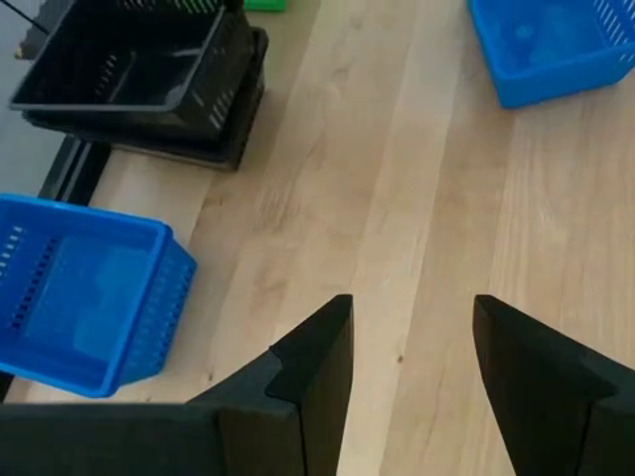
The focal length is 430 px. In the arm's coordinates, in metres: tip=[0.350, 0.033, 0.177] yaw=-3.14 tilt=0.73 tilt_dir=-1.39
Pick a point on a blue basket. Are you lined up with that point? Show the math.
Blue basket: at (69, 291)
Going straight down, the gripper lands at: (437, 371)
Error right in the picture ~ -0.290 m
Error up in the picture ~ 0.065 m
Picture right, in the arm's axes = (cos(yaw), sin(yaw)) = (cos(-3.14), sin(-3.14)) = (-1.000, -0.002)
Picture up, in the arm's axes = (-sin(yaw), cos(yaw)) = (0.002, -1.000)
Move = error right * picture right + error up * picture up = -0.290 * (-1.000, -0.002) + 0.065 * (0.002, -1.000) = (0.290, -0.064) m
New position = tip + move = (0.350, 0.033) + (0.290, -0.064) = (0.640, -0.031) m
Length of the move = sqrt(0.290**2 + (-0.064)**2) = 0.297 m
Lined up (within 0.02 m)? 0.297 >= 0.02, so no
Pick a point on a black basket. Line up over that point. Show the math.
Black basket: at (139, 68)
Going straight down, the gripper lands at: (437, 371)
Error right in the picture ~ -0.252 m
Error up in the picture ~ 0.265 m
Picture right, in the arm's axes = (cos(yaw), sin(yaw)) = (cos(-3.14), sin(-3.14)) = (-1.000, -0.002)
Picture up, in the arm's axes = (-sin(yaw), cos(yaw)) = (0.002, -1.000)
Move = error right * picture right + error up * picture up = -0.252 * (-1.000, -0.002) + 0.265 * (0.002, -1.000) = (0.253, -0.264) m
New position = tip + move = (0.350, 0.033) + (0.253, -0.264) = (0.603, -0.231) m
Length of the move = sqrt(0.253**2 + (-0.264)**2) = 0.366 m
Lined up before moving (within 0.02 m)? 0.366 >= 0.02, so no
